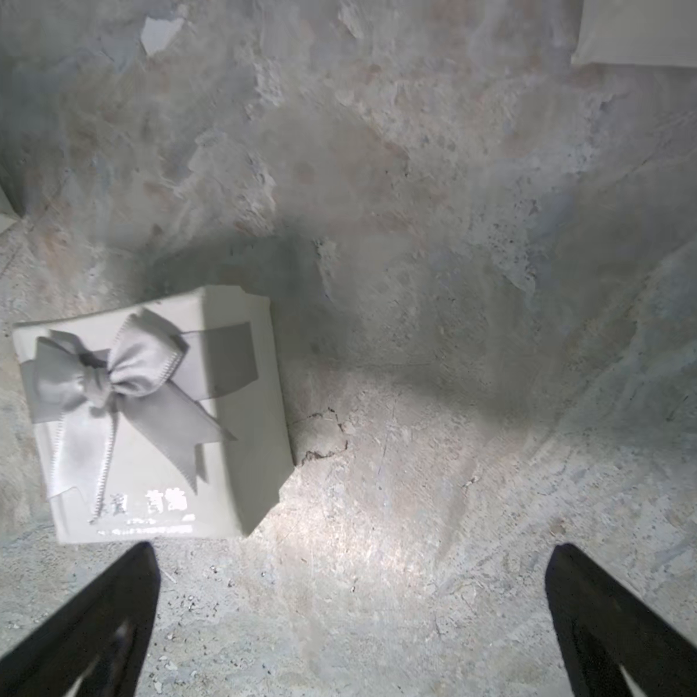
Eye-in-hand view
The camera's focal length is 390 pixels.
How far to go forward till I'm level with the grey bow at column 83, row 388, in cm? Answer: 4.1
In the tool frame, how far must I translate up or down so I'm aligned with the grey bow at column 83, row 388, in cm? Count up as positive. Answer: 2.1
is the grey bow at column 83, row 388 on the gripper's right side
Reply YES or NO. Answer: NO
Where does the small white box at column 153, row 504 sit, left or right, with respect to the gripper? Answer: left
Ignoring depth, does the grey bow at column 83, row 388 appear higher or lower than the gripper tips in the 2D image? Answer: higher
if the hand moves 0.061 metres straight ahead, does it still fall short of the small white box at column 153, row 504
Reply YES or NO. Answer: NO
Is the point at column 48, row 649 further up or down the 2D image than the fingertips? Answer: down
